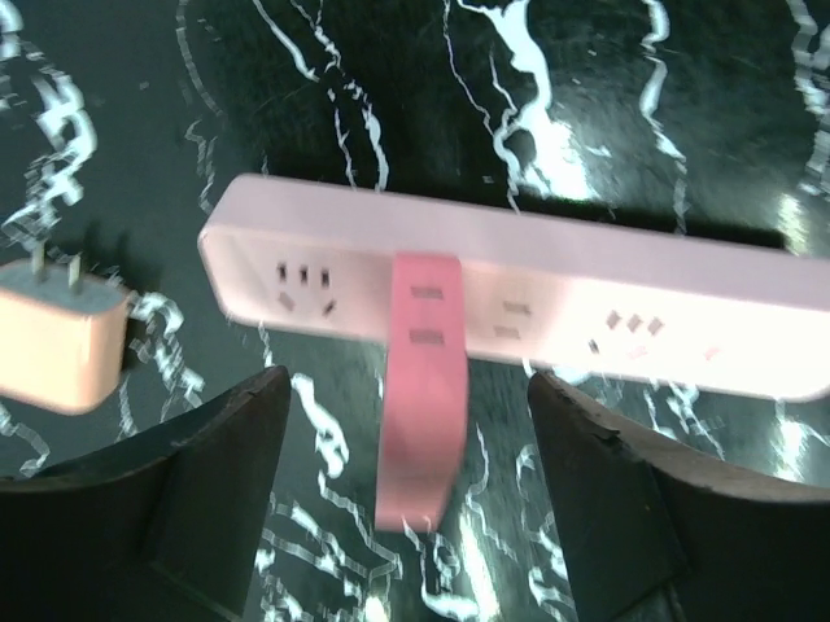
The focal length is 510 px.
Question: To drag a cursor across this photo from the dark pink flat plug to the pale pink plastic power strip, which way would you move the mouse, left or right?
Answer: right

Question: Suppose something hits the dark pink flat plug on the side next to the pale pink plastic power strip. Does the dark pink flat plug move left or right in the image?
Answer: left

